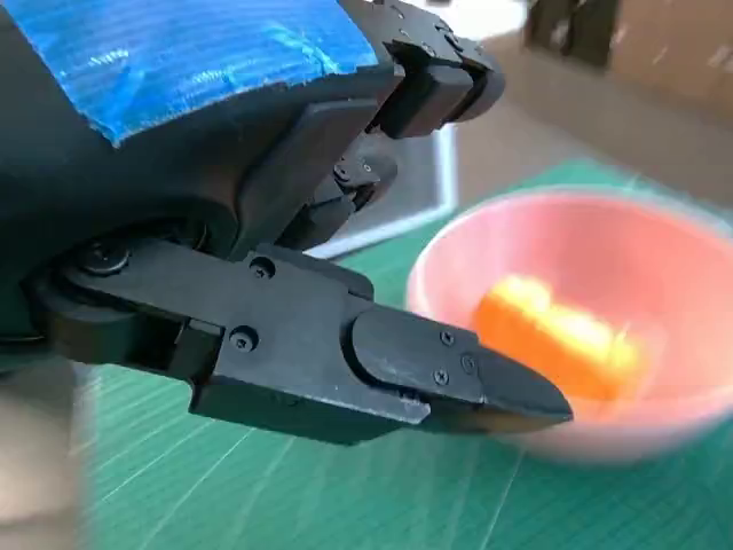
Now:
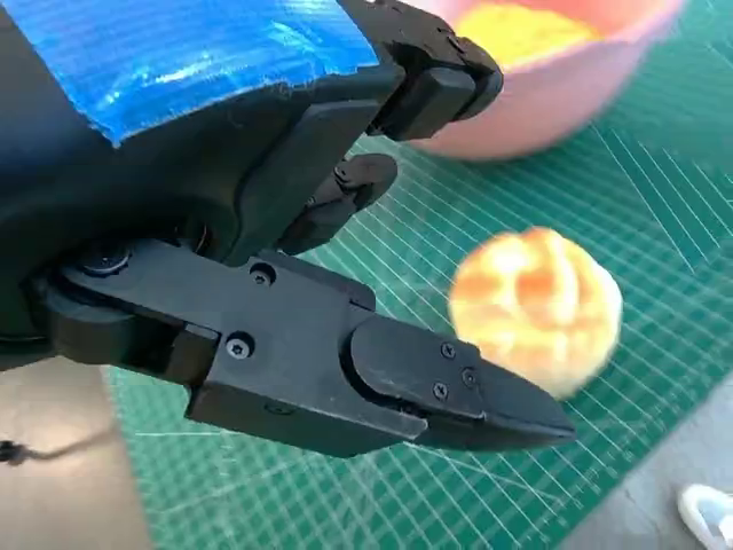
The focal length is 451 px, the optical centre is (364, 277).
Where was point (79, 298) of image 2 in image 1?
on the gripper
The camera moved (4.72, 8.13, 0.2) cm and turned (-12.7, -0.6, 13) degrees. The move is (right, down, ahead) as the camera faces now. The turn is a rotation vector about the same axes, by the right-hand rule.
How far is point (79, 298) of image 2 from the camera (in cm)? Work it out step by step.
Same point in image 1: it moves with the camera, so can't triangulate
Depth: about 6.0 cm
